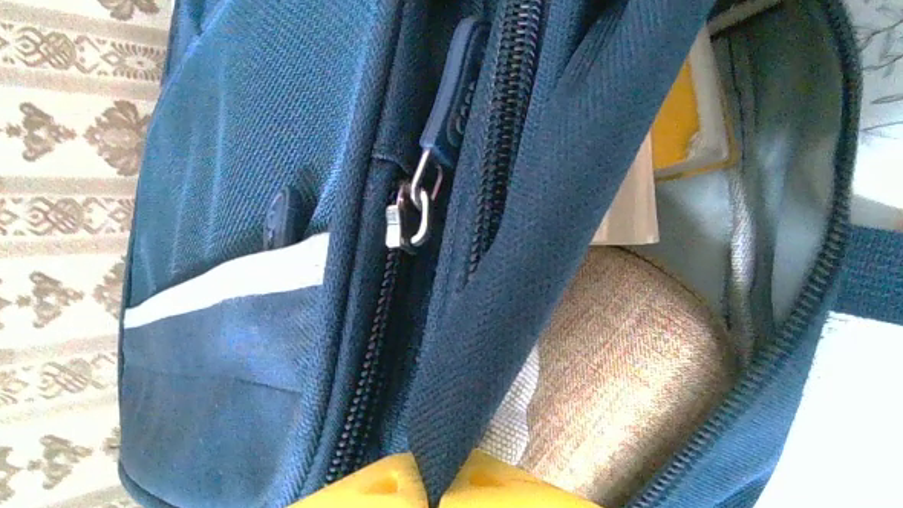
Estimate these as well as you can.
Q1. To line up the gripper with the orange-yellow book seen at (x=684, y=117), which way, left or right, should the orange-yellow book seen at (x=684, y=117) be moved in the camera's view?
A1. Left

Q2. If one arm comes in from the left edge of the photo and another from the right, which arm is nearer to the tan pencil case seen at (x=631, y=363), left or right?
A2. Right

